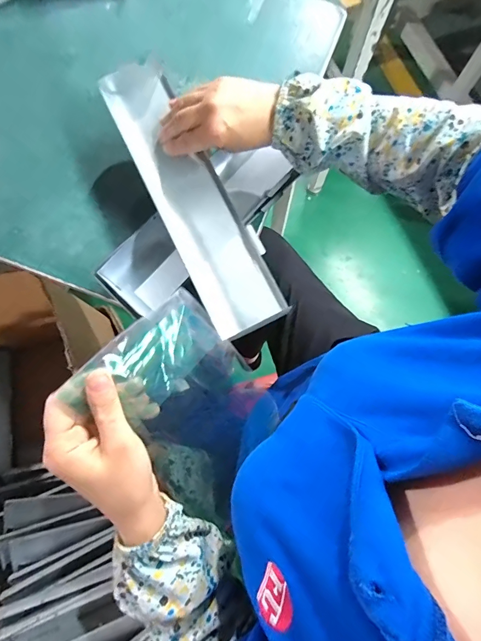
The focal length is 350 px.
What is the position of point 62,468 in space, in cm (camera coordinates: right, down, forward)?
(-12.0, 10.0, 23.7)

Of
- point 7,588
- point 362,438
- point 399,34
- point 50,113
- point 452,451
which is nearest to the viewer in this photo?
point 452,451

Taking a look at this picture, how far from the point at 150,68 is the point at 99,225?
18.7 cm

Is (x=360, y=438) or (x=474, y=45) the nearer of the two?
(x=360, y=438)

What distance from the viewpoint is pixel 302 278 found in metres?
0.606

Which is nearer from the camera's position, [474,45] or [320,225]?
[320,225]

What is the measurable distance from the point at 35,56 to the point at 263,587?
0.654 meters

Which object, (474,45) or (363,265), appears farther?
(474,45)

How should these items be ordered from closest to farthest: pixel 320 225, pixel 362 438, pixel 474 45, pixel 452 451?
pixel 452 451 → pixel 362 438 → pixel 320 225 → pixel 474 45

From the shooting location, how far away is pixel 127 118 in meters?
0.393

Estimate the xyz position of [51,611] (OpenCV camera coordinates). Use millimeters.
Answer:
(-382, 589, 713)

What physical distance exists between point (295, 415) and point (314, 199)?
994 millimetres

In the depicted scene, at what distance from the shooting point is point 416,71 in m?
1.399

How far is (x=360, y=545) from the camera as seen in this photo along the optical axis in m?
0.163

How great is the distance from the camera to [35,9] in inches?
19.22

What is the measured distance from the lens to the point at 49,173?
442 mm

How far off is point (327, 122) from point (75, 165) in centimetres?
31.0

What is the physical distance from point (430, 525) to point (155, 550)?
7.38 inches

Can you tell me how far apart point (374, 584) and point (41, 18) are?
711 mm

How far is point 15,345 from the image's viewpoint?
98.8 centimetres

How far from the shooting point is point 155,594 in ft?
0.841

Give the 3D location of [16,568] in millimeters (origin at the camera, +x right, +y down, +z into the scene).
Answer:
(-506, 560, 793)

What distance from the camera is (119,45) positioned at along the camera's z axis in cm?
49.0
